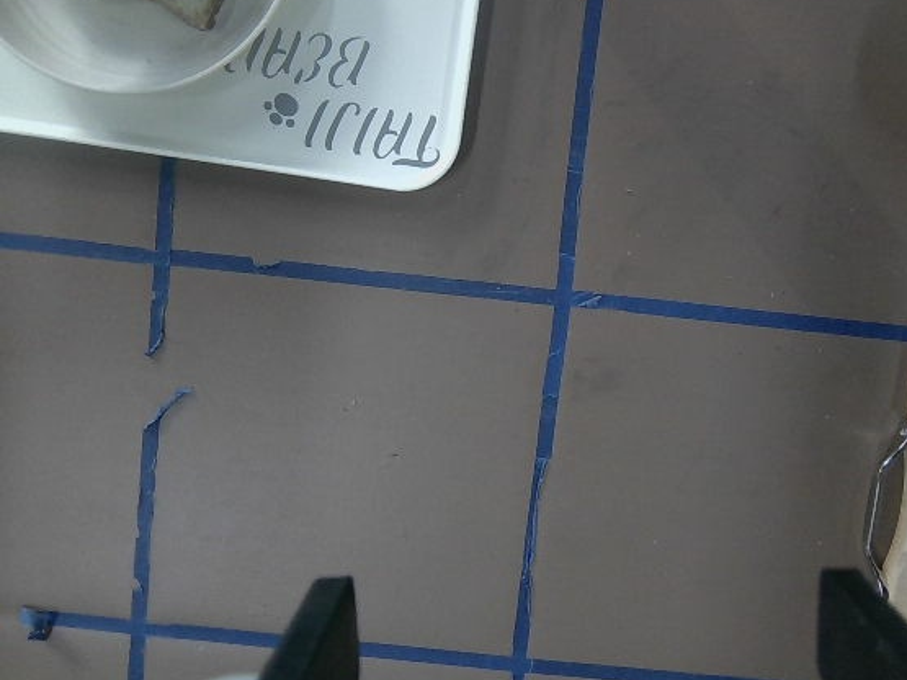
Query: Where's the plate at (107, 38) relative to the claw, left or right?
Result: Left
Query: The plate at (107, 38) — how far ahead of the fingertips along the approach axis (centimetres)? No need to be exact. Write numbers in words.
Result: Thirty-one centimetres
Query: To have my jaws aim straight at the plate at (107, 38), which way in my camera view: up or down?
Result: Up
